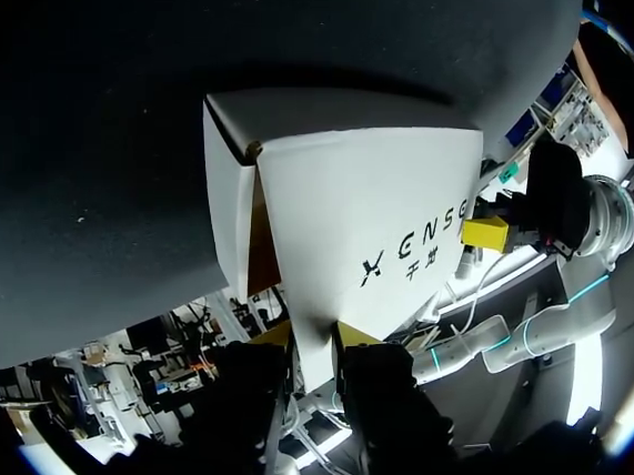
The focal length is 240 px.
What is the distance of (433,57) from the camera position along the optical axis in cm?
9.8

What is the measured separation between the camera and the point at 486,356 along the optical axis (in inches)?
17.45

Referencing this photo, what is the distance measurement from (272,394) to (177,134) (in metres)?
0.099

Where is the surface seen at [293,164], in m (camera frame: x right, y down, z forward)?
(-0.006, -0.020, 0.061)

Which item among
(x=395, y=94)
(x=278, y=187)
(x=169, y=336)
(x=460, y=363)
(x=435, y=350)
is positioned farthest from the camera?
(x=169, y=336)

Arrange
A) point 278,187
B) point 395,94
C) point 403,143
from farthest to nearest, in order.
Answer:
1. point 395,94
2. point 403,143
3. point 278,187

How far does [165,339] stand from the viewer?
107.1 centimetres

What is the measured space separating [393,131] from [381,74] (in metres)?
0.052

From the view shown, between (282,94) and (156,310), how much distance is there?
232mm

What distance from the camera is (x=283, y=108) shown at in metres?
0.067

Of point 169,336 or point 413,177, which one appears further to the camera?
point 169,336

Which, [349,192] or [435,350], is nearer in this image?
[349,192]

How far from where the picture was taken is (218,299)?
3.207 ft

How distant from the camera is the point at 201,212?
12.1cm

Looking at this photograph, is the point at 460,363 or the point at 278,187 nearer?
the point at 278,187

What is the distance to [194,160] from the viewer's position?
8.9 centimetres

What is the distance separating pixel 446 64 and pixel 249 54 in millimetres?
134

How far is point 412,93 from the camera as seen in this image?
0.414 ft

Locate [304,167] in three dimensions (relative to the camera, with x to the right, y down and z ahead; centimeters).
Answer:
(-0.3, -2.0, 6.3)

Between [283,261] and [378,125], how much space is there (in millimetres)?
57

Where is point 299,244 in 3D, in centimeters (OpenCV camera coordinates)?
(-0.6, 0.2, 7.5)

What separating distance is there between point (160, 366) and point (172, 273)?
375.6 cm

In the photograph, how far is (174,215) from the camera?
0.110m
